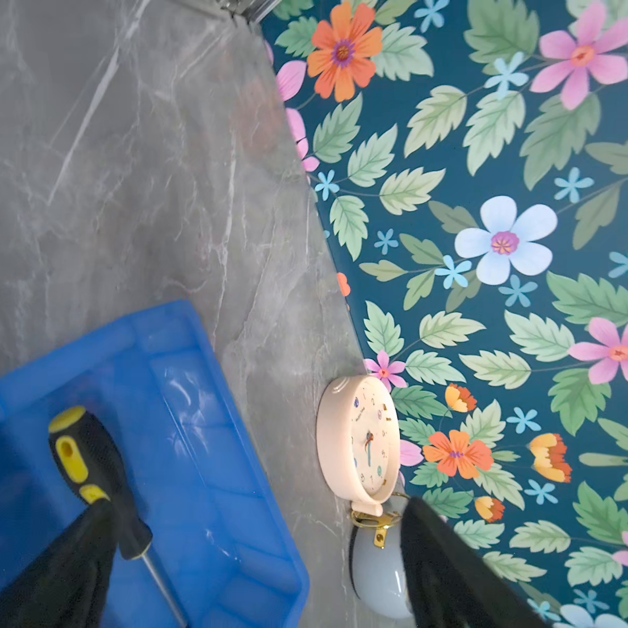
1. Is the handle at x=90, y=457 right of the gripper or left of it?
Left
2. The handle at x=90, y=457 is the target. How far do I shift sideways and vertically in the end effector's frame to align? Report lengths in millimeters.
Left by 81 mm; down by 45 mm
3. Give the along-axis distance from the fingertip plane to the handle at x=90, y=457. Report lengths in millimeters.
63 mm
